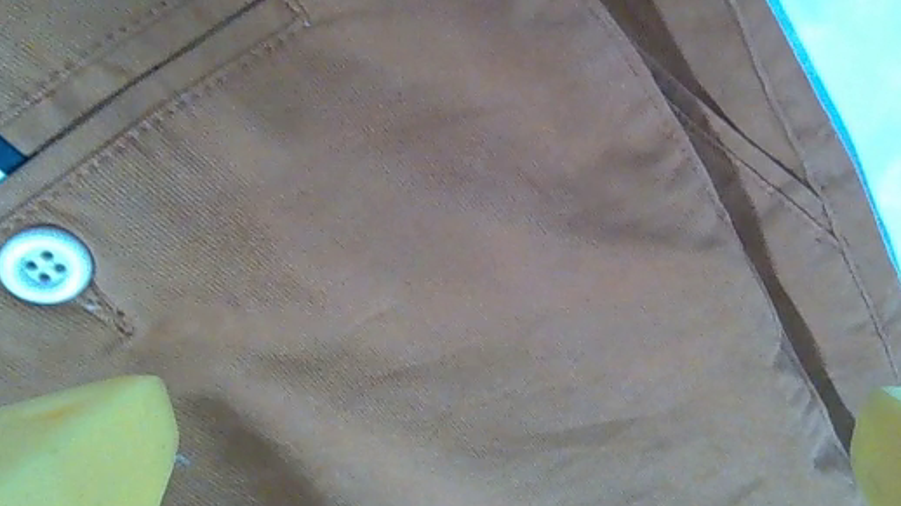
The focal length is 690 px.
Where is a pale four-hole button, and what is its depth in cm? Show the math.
Pixel: (44, 265)
Edge pixels: (45, 226), (45, 305)
Apparent span = 305 − 226 = 79 px
Actual span ≈ 1.7 cm
Distance from the camera = focal length × actual span ÷ apparent span = 690 × 1.7 ÷ 79 = 14.8 cm
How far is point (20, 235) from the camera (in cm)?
14.2
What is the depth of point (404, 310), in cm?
16.7
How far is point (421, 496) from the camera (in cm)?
18.0
